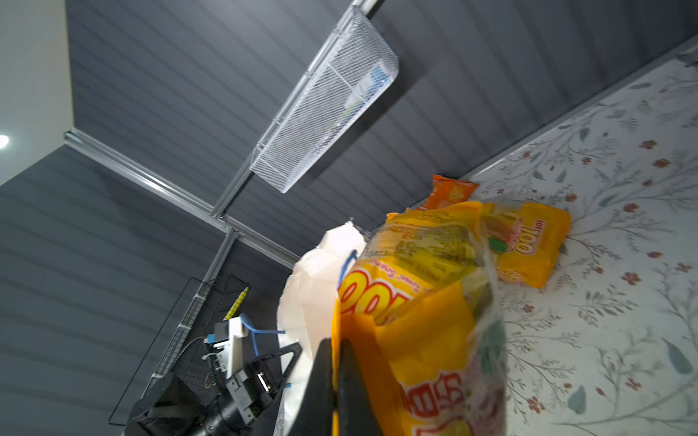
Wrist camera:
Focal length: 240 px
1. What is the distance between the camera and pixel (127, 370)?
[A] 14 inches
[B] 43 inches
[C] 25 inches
C
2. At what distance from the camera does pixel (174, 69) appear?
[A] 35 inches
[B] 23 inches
B
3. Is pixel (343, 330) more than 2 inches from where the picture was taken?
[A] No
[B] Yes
B
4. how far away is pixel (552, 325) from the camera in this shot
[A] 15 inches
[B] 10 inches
A
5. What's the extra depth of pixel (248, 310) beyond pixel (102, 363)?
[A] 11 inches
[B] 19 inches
A
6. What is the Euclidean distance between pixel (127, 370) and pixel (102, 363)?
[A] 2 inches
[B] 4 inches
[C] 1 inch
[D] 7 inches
A
